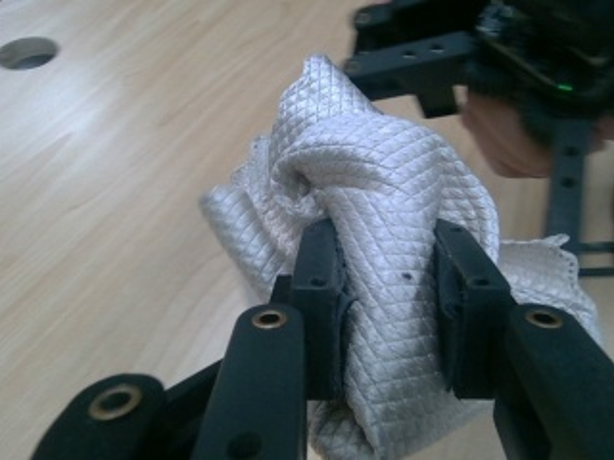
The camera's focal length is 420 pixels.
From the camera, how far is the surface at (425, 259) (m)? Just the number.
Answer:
0.090
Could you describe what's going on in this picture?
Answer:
A black gripper is pinching a crumpled piece of fabric with a diamond pattern above a pale wood-grain surface. Behind it, at the upper right, there is more dark mechanical equipment and what looks like part of a hand, both blurry.
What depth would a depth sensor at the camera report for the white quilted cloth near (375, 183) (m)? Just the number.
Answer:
0.093
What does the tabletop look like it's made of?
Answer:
Light wood or wood-effect laminate.
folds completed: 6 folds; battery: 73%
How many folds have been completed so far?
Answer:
6 folds.
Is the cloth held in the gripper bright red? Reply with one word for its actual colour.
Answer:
White.
